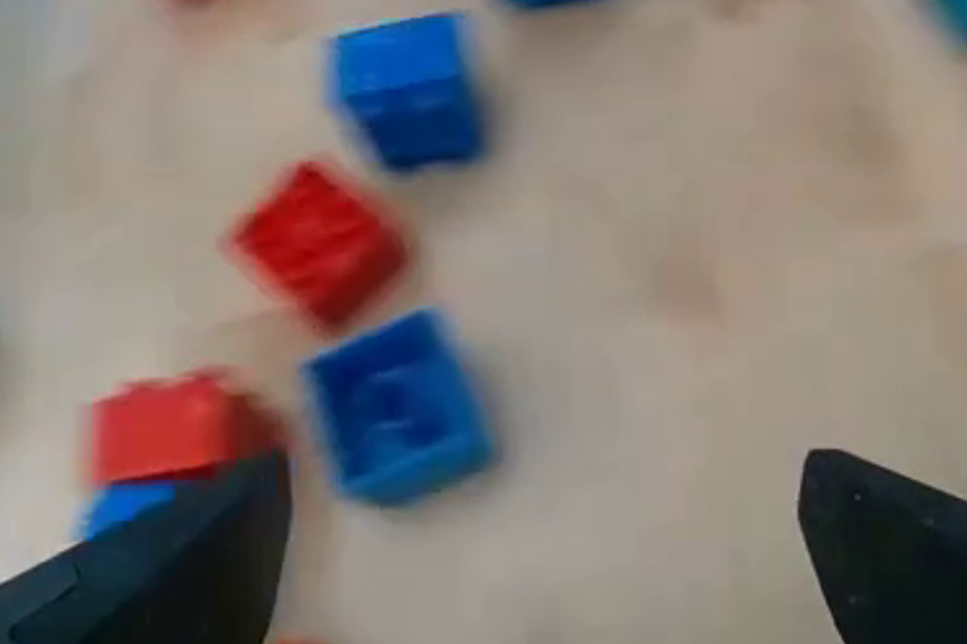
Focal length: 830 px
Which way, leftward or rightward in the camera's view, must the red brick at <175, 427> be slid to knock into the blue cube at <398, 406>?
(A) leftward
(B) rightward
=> B
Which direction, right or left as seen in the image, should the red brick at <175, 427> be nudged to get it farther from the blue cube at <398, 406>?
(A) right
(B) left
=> B
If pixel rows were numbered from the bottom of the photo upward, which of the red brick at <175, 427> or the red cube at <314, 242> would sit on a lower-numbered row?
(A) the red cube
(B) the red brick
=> B
